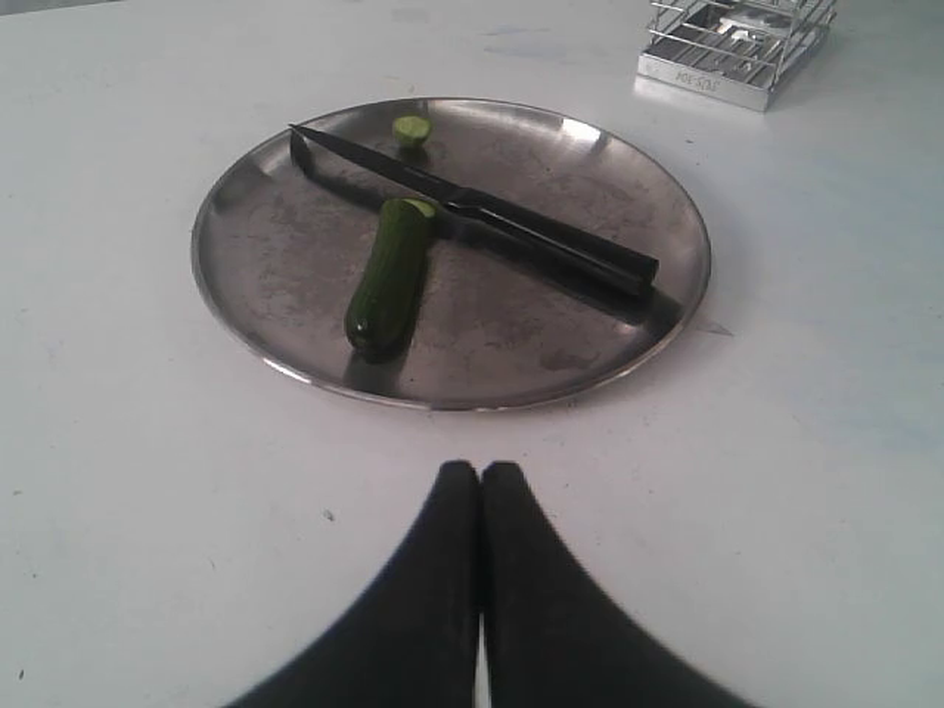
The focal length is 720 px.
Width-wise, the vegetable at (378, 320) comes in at 1.1 inches.
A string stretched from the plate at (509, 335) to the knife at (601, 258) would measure 2.5 inches.
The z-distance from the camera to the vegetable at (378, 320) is 12.1 inches.
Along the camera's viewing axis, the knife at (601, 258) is 13.7 inches out.
